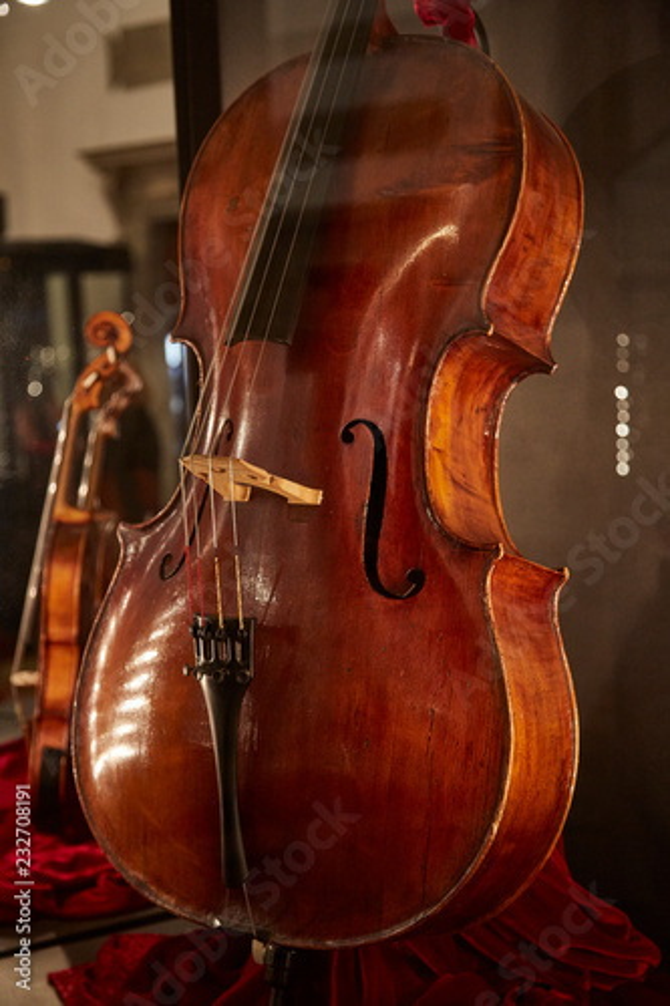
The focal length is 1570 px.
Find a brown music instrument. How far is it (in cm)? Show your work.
Location: (73, 566)
Edge pixels: (41, 827), (105, 312)
Apparent size = √((105 − 41)² + (827 − 312)²) = 519 px
Actual size ≈ 57.3 cm
Depth = focal length × actual size ÷ apparent size = 1570 × 57.3 ÷ 519 = 173.3 cm
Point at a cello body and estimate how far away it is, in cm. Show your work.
Location: (381, 556)
Edge pixels: (300, 942), (421, 41)
Apparent size = √((421 − 300)² + (942 − 41)²) = 909 px
Actual size ≈ 72.5 cm
Depth = focal length × actual size ÷ apparent size = 1570 × 72.5 ÷ 909 = 125.2 cm
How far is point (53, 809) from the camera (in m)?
1.731
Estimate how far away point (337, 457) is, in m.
1.261
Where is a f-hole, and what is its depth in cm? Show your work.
Location: (379, 516)
Edge pixels: (363, 419), (395, 600)
Apparent size = √((395 − 363)² + (600 − 419)²) = 184 px
Actual size ≈ 14.5 cm
Depth = focal length × actual size ÷ apparent size = 1570 × 14.5 ÷ 184 = 123.7 cm
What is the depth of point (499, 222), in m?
1.248
